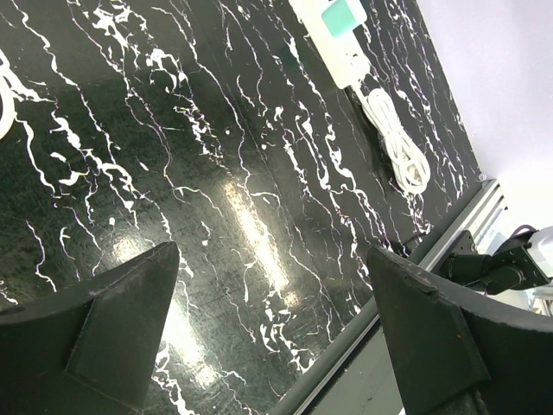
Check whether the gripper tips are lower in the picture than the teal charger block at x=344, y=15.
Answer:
yes
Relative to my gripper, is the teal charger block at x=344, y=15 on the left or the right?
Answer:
right
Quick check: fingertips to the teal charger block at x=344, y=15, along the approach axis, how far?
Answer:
approx. 15.3 inches
